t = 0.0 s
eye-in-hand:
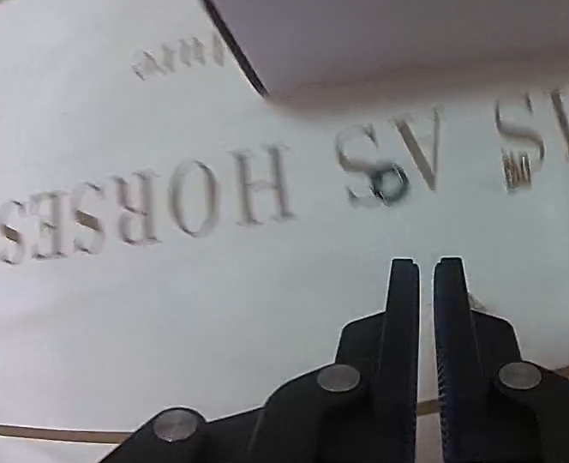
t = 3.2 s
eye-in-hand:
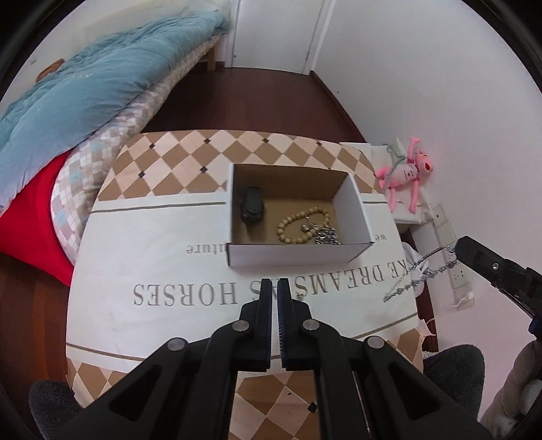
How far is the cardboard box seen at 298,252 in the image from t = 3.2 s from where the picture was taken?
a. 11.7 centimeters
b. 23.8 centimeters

b.

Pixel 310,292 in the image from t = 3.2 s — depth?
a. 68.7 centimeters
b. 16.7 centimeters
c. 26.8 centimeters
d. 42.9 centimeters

c.

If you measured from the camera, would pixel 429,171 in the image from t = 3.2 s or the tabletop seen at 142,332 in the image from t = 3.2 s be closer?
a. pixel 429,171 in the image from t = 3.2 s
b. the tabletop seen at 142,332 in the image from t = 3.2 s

b.

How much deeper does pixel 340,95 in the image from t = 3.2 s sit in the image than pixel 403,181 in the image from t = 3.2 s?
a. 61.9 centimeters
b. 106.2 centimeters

a.

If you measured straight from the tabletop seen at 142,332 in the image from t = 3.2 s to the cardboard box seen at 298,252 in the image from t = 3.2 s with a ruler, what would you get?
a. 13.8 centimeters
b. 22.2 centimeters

b.

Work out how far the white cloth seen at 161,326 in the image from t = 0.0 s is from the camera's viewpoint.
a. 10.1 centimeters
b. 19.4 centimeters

b.

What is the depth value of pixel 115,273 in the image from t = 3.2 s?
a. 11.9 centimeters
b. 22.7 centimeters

b.

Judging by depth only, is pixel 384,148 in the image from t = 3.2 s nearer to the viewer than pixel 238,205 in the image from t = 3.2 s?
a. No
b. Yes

a.

